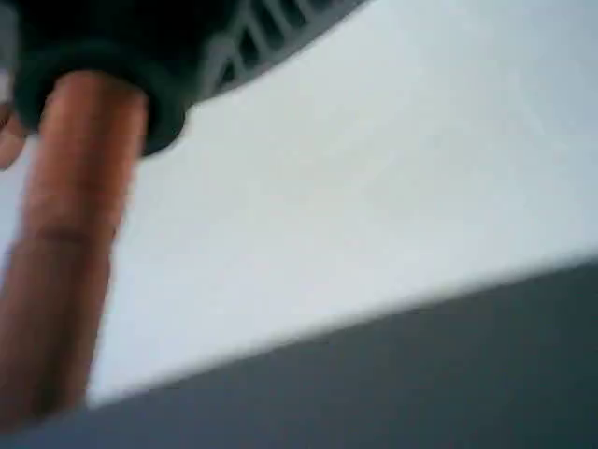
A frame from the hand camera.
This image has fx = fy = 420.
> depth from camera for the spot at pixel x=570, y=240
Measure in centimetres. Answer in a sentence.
The estimated depth of the spot at pixel x=570, y=240 from the camera is 27.1 cm.
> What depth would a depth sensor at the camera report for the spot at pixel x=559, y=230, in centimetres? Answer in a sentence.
The scene depth at the spot at pixel x=559, y=230 is 27.7 cm.
